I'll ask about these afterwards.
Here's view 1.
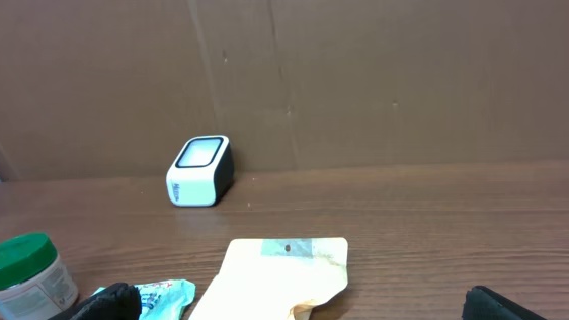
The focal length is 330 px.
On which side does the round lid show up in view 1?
left

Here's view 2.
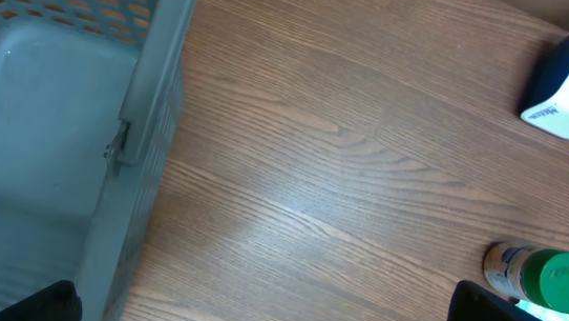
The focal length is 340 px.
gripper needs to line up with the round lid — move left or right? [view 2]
right

